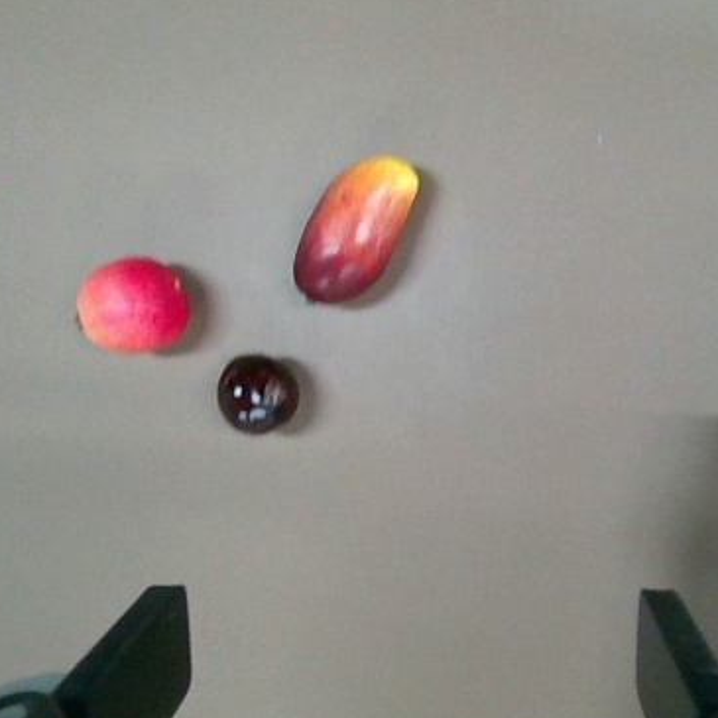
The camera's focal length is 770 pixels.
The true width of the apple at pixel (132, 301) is 80 millimeters.
